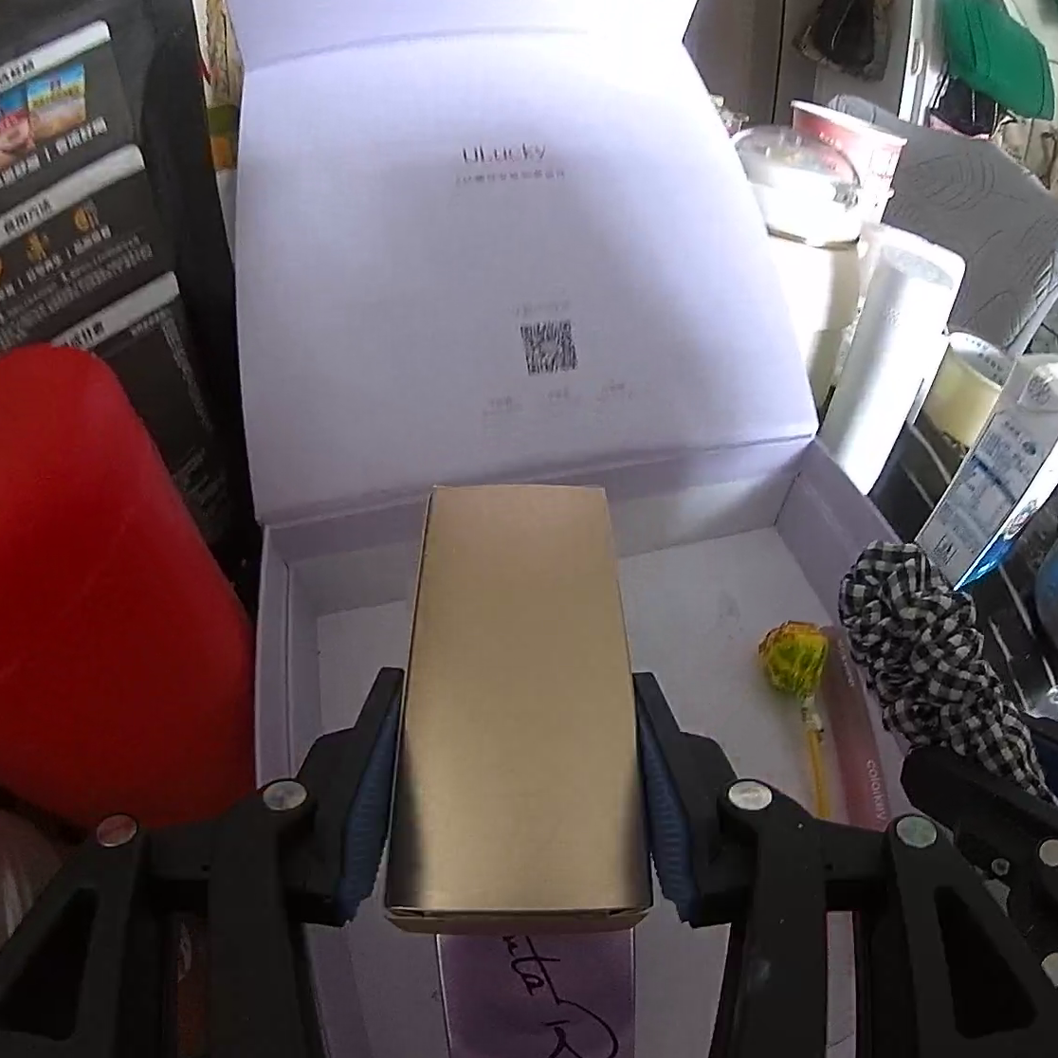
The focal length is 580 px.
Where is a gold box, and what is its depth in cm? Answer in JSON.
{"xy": [520, 805], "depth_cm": 9.3}
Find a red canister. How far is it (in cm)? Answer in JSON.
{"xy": [26, 587], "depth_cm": 7.8}
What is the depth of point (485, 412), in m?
0.199
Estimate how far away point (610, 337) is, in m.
0.205
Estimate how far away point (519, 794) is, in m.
0.095
